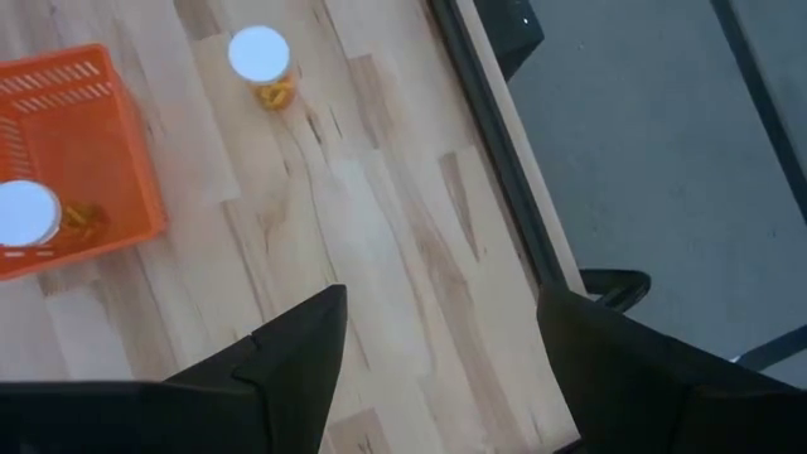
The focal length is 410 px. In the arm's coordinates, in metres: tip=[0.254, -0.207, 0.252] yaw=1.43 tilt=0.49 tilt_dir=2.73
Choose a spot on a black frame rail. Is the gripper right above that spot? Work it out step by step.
Black frame rail: pixel (497, 164)
Going straight down, the gripper lands at: (374, 283)
Offset right in the image: about 0.113 m
Offset up in the image: about 0.112 m
Image right, in the arm's axes = (cos(yaw), sin(yaw)) = (cos(1.43), sin(1.43)) = (0.140, 0.990)
Image up, in the arm's axes = (-sin(yaw), cos(yaw)) = (-0.990, 0.140)
Move = offset right * image right + offset up * image up = 0.113 * (0.140, 0.990) + 0.112 * (-0.990, 0.140) = (-0.095, 0.128) m
New position = tip + move = (0.254, -0.207) + (-0.095, 0.128) = (0.159, -0.079) m
Length of the move = sqrt((-0.095)^2 + 0.128^2) = 0.159 m
Lined up (within 0.02 m)? 0.159 >= 0.02, so no
